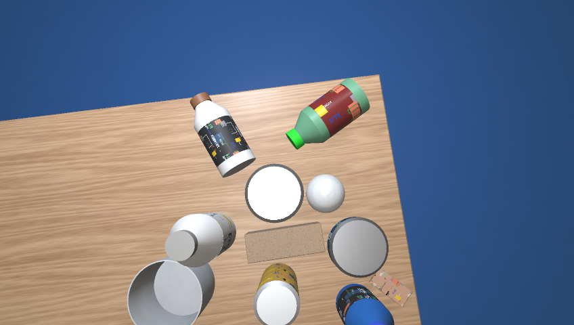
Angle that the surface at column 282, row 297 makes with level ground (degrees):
0 deg
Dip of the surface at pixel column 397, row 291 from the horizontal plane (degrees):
0 deg
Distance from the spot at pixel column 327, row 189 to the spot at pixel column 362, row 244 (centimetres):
10 cm
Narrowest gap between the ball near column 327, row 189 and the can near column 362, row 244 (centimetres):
2 cm
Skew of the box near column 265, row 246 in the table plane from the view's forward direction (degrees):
81 deg
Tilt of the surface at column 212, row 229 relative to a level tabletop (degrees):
65 deg
